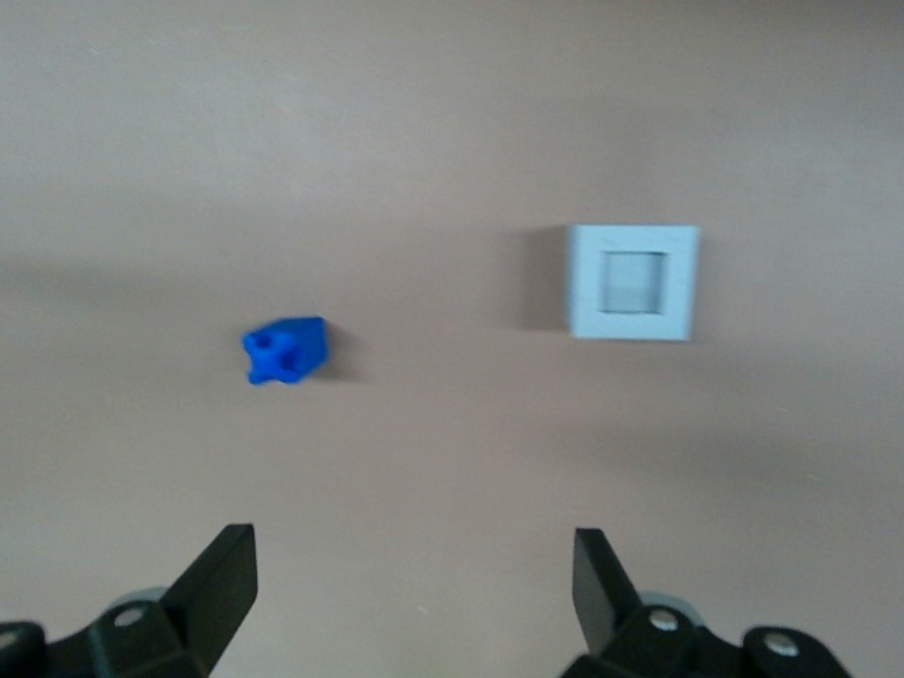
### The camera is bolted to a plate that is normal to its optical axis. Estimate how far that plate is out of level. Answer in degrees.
About 14°

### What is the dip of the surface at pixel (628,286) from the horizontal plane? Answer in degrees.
About 3°

